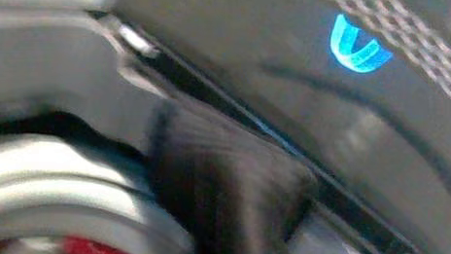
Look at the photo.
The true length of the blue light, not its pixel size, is 50 millimeters.
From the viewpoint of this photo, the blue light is 329 millimeters away.
